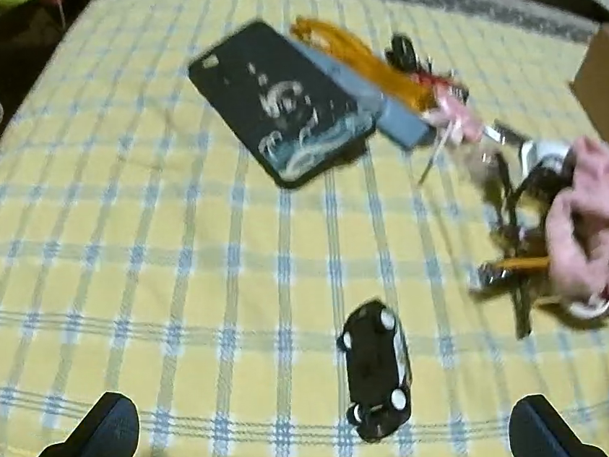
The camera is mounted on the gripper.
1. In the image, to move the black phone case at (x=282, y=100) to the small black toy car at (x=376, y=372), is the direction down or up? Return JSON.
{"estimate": "down"}
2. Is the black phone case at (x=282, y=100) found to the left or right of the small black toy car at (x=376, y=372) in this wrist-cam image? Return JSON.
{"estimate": "left"}
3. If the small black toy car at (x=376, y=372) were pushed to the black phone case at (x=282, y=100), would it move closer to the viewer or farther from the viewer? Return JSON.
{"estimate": "farther"}
